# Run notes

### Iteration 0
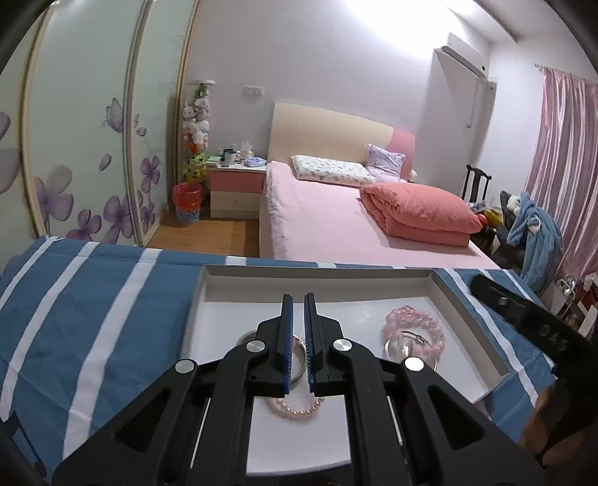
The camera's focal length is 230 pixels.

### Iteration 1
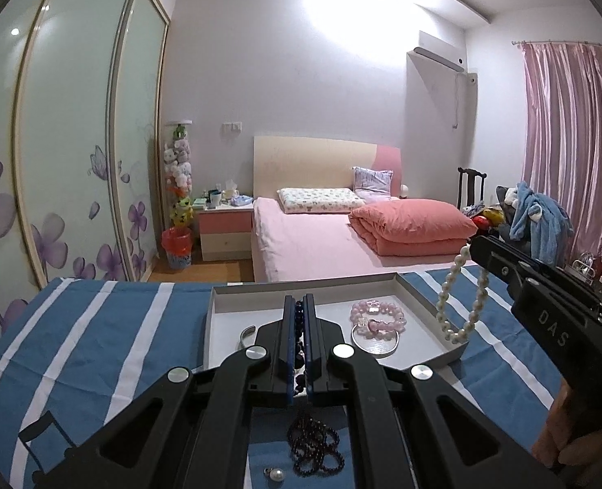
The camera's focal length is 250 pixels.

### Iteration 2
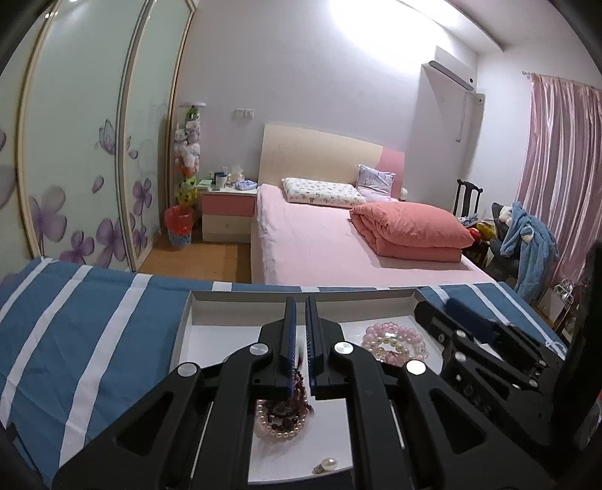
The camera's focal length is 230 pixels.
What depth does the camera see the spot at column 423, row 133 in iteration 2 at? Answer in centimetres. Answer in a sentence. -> The spot at column 423, row 133 in iteration 2 is at a depth of 201.5 centimeters.
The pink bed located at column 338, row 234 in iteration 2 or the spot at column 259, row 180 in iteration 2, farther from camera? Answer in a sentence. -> Ranking the pink bed located at column 338, row 234 in iteration 2 and the spot at column 259, row 180 in iteration 2 by depth, the farther comes out as the spot at column 259, row 180 in iteration 2.
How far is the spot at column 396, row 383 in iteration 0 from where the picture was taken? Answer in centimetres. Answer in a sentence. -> The distance from the camera to the spot at column 396, row 383 in iteration 0 is 6.1 centimeters.
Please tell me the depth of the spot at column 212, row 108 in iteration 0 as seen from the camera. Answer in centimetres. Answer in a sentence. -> The range from the camera to the spot at column 212, row 108 in iteration 0 is 160.9 centimeters.
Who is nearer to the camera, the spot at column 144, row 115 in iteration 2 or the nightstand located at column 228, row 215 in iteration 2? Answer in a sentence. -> Between the nightstand located at column 228, row 215 in iteration 2 and the spot at column 144, row 115 in iteration 2, the nearer to the camera turns out to be the spot at column 144, row 115 in iteration 2.
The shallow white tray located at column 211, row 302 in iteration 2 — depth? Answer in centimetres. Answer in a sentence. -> The distance between the camera and the shallow white tray located at column 211, row 302 in iteration 2 comes out to 24.4 centimeters.
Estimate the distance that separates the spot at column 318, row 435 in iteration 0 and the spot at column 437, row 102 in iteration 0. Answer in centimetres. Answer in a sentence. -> Between the spot at column 318, row 435 in iteration 0 and the spot at column 437, row 102 in iteration 0, the distance is 271.0 centimeters.
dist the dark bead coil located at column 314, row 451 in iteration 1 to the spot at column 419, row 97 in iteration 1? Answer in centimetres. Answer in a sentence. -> distance from the dark bead coil located at column 314, row 451 in iteration 1 to the spot at column 419, row 97 in iteration 1 is roughly 282.0 centimeters
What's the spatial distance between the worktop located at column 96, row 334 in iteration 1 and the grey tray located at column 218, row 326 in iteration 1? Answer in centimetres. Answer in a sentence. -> The grey tray located at column 218, row 326 in iteration 1 lies at a distance from the worktop located at column 96, row 334 in iteration 1 of about 18.9 centimeters.
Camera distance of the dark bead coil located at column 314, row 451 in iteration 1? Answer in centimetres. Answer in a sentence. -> The scene depth at the dark bead coil located at column 314, row 451 in iteration 1 is 16.2 centimeters.
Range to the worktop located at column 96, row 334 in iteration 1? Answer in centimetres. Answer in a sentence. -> In camera coordinates, the worktop located at column 96, row 334 in iteration 1 has a depth of 24.9 centimeters.
